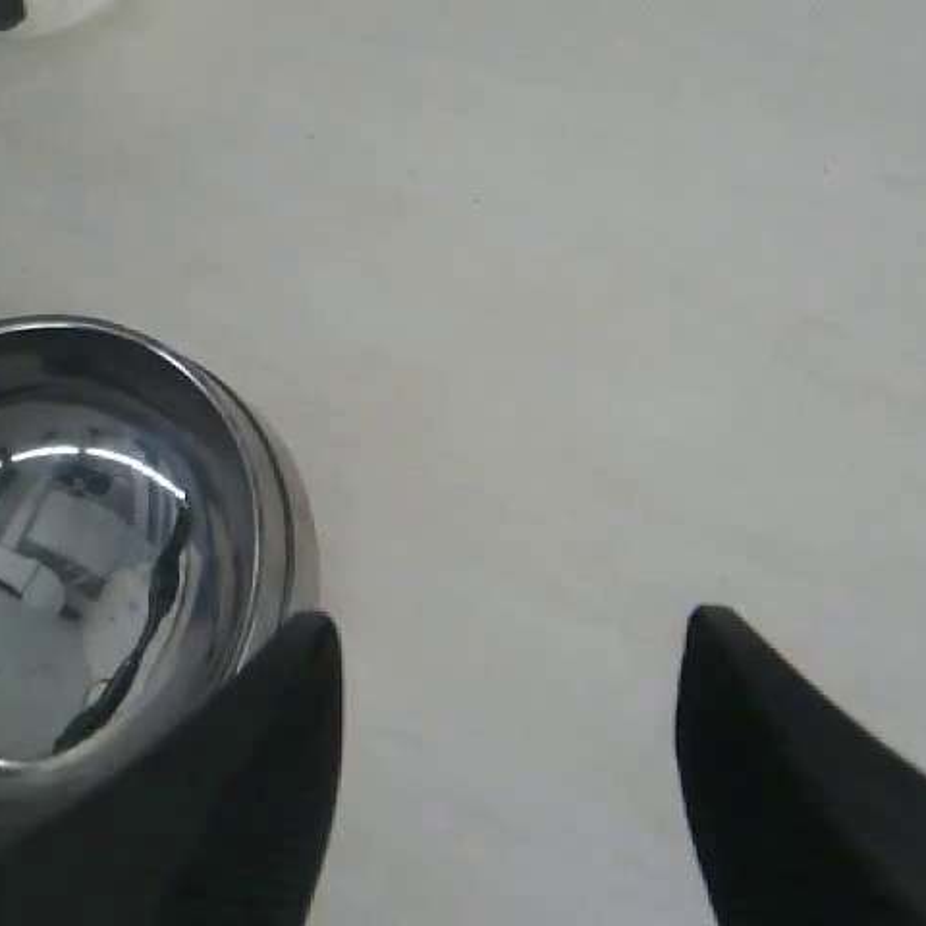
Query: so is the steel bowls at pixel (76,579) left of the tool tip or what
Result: yes
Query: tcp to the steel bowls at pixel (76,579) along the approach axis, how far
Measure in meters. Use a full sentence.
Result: The along-axis distance from the fingertips to the steel bowls at pixel (76,579) works out to 0.137 meters.
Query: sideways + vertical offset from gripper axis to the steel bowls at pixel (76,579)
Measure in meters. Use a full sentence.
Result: The alignment correction needed for the steel bowls at pixel (76,579) in gripper coordinates is 0.121 meters left and 0.064 meters down.
